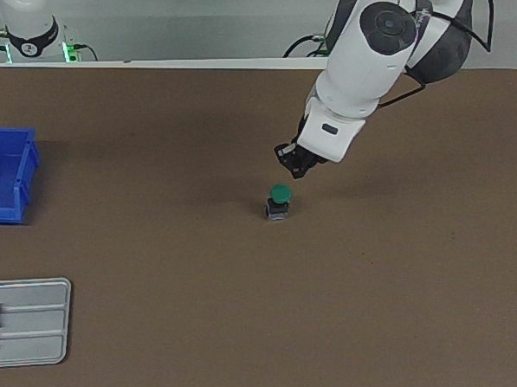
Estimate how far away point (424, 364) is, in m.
0.856
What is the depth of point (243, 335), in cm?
87.9
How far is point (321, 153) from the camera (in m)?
0.714
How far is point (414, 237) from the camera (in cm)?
98.6
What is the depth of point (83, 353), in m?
0.858
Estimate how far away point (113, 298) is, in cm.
91.6
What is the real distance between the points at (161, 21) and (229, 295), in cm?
126.0
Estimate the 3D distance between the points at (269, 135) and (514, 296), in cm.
53.7
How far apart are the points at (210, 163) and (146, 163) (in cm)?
12.8
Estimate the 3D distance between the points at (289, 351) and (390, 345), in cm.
16.9
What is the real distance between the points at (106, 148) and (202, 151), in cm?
19.7
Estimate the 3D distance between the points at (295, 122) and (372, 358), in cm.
50.8
